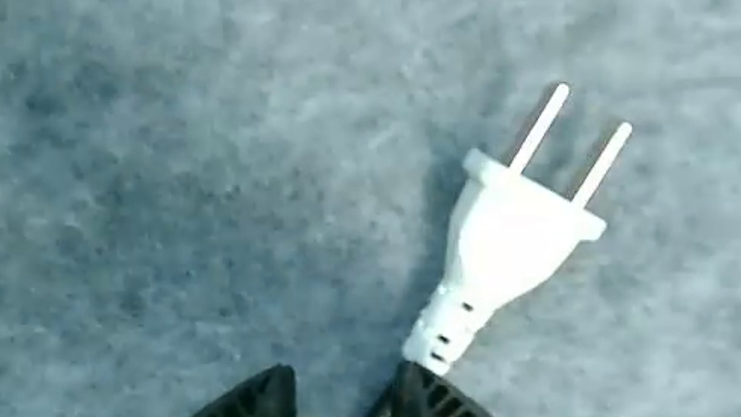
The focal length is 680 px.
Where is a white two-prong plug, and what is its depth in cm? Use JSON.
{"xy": [509, 240], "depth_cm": 11.4}
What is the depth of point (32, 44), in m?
0.13
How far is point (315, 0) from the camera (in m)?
0.12
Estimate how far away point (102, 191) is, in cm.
13.4
